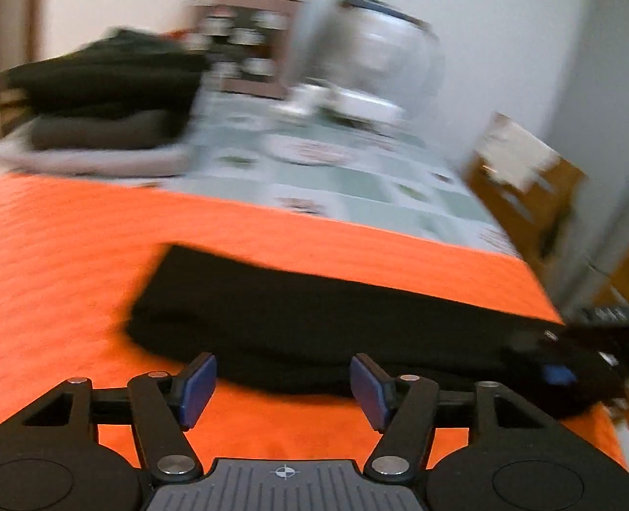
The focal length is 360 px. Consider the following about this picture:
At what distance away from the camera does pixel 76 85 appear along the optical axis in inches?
13.98

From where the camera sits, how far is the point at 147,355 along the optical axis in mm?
245

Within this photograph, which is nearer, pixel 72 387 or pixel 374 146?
pixel 72 387

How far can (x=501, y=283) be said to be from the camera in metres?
0.444

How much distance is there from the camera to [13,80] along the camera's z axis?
0.318 metres

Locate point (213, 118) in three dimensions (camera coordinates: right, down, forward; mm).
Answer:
(-195, -275, 671)

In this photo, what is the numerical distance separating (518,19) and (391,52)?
72.8 centimetres

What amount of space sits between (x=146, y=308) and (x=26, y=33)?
3.613 meters

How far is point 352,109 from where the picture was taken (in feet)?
2.490

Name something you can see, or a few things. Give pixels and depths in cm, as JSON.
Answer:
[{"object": "desk", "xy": [339, 177], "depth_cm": 57.0}, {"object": "folded black garment", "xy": [339, 323], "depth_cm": 30.6}, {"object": "orange cloth", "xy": [22, 274], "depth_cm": 26.3}]

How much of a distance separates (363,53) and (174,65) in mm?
425

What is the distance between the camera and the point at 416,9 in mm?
932

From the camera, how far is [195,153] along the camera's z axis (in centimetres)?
52.7

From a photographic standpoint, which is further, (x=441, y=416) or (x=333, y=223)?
(x=333, y=223)

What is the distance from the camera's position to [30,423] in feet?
0.197

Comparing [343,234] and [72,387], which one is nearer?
[72,387]

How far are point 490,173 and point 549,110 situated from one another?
45.9 centimetres

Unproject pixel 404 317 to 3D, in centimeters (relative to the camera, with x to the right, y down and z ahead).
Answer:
(8.4, 5.6, 32.9)
